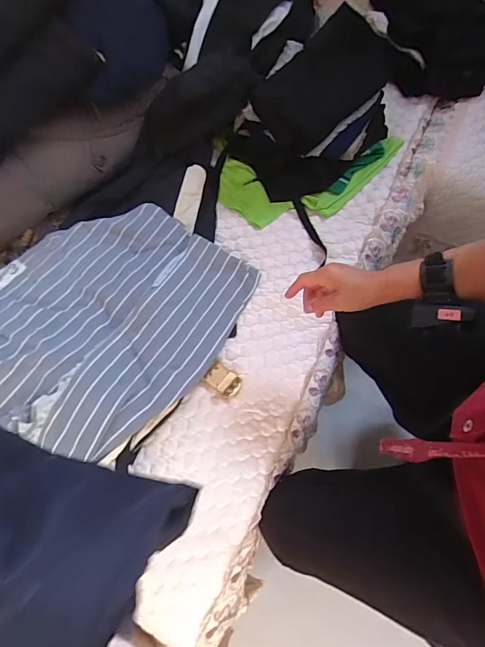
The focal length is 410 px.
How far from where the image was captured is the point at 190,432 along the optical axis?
0.649 meters

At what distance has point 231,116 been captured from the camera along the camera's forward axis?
0.817 metres

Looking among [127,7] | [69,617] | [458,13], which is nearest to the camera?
[69,617]

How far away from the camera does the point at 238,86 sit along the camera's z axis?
0.790 metres

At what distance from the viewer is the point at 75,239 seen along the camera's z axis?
0.728m

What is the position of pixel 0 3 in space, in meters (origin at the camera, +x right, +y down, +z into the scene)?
(-0.354, -0.467, 0.583)

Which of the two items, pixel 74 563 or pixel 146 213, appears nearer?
pixel 74 563

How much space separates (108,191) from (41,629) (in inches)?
26.74

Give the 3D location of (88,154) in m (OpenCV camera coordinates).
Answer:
(-0.275, -0.301, 0.725)

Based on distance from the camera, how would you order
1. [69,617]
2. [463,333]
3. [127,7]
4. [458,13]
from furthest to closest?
1. [458,13]
2. [127,7]
3. [463,333]
4. [69,617]

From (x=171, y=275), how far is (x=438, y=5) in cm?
76.3

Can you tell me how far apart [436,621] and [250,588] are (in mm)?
331

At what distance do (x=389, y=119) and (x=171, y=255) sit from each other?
1.738 feet

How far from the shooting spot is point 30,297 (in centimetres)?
68.1

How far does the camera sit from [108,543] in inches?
12.19

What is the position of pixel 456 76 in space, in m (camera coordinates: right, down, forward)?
(0.439, -0.507, 0.822)

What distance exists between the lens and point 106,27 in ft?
2.152

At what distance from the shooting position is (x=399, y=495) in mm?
585

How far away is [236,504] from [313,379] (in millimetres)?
222

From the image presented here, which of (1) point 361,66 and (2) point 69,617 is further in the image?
(1) point 361,66

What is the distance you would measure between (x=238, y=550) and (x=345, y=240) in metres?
0.535

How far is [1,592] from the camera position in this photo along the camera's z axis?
267 millimetres

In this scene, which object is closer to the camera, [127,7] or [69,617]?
[69,617]
